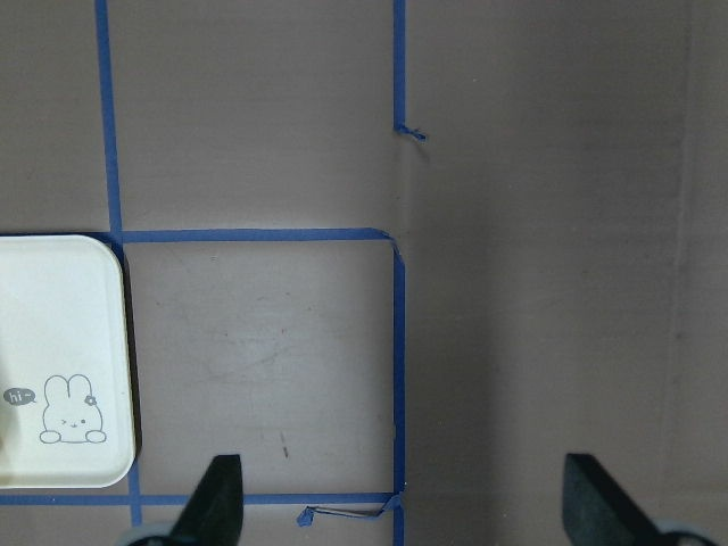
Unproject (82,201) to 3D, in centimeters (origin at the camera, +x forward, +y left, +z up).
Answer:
(44.4, 24.2, 6.0)

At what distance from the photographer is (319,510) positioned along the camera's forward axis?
482 mm

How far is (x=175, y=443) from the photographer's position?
47.3 centimetres

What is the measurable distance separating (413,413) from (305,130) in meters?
0.263

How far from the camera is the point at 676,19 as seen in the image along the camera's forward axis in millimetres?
428

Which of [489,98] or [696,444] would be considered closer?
[489,98]

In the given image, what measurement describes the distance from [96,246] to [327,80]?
0.788 feet

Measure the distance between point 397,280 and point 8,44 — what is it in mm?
375

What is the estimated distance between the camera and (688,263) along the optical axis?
1.491 feet

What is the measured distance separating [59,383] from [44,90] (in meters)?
0.251

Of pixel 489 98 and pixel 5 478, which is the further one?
pixel 5 478

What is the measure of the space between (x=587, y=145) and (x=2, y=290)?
514 mm

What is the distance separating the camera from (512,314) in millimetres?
459

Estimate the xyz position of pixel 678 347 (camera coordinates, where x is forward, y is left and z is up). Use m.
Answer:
(0.464, -0.274, -0.067)

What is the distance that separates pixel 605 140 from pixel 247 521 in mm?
462

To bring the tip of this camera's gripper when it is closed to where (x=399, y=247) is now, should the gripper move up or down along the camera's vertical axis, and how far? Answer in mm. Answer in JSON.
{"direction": "up", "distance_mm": 80}

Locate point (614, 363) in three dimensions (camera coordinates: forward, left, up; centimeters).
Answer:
(46.6, -21.8, -8.1)

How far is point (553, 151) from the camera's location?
1.446 feet

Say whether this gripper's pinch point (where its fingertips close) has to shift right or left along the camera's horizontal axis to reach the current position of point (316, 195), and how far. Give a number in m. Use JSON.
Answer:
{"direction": "left", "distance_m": 0.056}

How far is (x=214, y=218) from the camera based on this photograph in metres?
0.447

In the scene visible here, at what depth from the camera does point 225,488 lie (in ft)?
0.421

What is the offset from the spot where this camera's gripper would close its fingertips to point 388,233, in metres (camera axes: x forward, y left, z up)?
(0.288, -0.005, 0.091)

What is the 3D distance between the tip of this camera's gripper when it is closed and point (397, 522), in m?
0.367

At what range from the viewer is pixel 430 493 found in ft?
1.577

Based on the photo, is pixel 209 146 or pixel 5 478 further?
pixel 5 478
